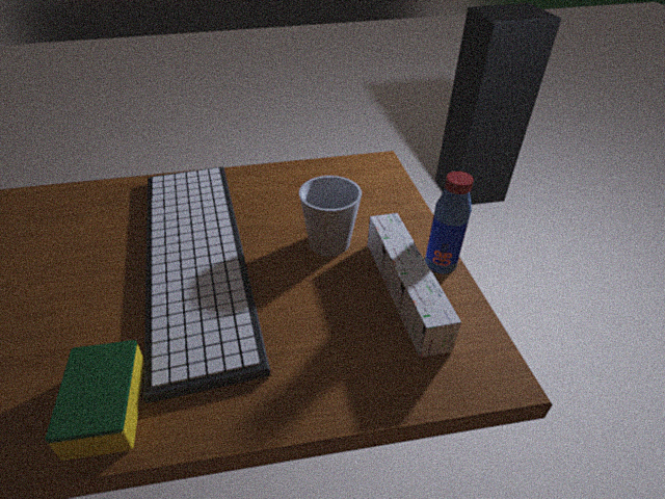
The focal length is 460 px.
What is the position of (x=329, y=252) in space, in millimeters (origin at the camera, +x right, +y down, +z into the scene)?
(-4, 3, 639)

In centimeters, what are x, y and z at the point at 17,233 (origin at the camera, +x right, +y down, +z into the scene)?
(-47.4, -2.4, 67.1)

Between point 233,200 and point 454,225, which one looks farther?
point 233,200

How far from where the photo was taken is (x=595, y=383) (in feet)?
5.060

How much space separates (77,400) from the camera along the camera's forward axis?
42.3cm

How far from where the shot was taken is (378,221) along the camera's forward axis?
624 millimetres

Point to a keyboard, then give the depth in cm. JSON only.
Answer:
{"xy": [196, 290], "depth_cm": 56.6}

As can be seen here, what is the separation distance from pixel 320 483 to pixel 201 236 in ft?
3.018

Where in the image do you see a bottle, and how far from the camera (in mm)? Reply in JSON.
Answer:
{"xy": [450, 224], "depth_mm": 570}

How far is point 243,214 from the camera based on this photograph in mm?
716

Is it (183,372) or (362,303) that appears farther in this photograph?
(362,303)

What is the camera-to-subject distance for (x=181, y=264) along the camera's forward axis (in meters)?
0.606

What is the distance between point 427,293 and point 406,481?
96.3 cm

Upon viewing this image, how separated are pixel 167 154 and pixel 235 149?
39.0 centimetres

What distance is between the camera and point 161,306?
545 millimetres

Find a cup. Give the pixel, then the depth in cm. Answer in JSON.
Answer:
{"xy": [329, 222], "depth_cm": 59.6}

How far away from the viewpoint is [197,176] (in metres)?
0.773

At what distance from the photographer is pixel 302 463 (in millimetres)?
1311

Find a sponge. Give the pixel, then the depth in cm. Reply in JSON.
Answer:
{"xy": [98, 401], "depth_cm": 42.3}

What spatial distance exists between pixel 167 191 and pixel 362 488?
3.200ft

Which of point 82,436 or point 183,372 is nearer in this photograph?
point 82,436
